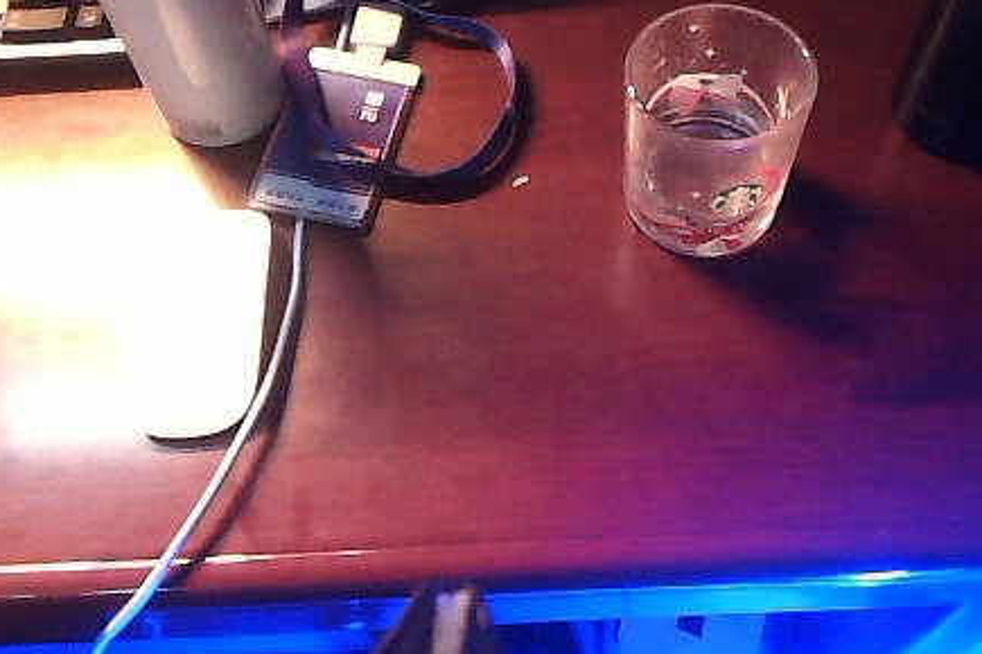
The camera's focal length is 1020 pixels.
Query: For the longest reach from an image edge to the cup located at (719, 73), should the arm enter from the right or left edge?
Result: left
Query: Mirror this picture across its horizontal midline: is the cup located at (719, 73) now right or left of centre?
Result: right
